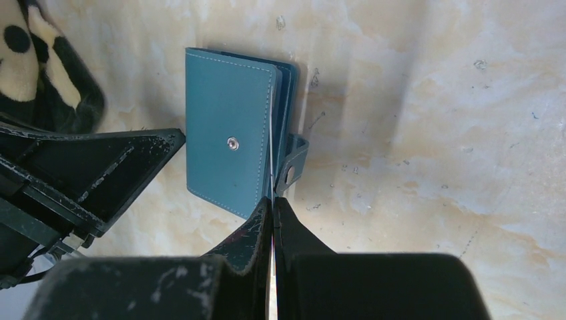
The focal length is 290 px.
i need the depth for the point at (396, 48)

14.0 cm

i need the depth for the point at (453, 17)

12.5 cm

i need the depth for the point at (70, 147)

17.8 cm

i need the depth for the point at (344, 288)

3.2 cm

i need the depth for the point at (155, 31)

21.7 cm

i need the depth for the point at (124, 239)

34.8 cm

